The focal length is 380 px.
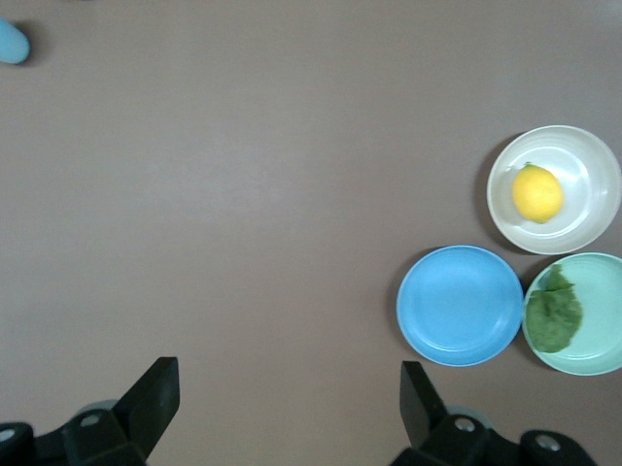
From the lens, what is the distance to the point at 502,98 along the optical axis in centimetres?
59.1

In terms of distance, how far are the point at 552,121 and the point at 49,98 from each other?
834mm

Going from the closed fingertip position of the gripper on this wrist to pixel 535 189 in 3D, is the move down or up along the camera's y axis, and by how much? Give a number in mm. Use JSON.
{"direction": "up", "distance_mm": 131}

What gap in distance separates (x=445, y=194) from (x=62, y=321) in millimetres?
705

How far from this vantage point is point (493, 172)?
581 mm

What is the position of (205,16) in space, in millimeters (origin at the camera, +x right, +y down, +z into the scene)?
(-177, -362, 611)

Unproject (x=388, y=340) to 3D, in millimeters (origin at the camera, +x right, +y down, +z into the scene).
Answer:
(125, 174, 636)

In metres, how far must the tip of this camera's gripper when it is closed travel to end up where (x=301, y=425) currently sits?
0.563

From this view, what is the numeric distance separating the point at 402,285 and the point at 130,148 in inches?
20.12

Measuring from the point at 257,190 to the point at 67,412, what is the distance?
0.540 metres

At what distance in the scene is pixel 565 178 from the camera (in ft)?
1.927

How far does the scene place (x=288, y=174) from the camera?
623mm

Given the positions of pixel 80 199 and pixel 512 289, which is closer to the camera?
pixel 512 289

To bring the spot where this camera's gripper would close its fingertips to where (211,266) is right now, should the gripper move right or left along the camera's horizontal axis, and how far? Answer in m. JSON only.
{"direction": "left", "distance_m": 0.166}

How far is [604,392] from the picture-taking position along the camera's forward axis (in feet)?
2.025

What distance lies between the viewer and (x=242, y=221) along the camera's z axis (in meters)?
0.635

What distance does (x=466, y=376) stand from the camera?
63.1cm

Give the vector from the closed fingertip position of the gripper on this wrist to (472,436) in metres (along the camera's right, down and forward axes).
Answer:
(0.053, -0.009, -0.065)

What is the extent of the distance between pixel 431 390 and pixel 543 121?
0.612 m

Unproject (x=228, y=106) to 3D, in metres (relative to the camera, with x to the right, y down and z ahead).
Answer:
(-0.141, -0.216, 0.620)

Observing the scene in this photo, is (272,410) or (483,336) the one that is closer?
(483,336)

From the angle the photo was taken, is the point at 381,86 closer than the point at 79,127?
Yes

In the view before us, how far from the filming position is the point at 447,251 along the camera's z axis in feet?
1.975

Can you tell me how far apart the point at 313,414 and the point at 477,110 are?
578 mm

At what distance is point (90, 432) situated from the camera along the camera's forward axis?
99mm
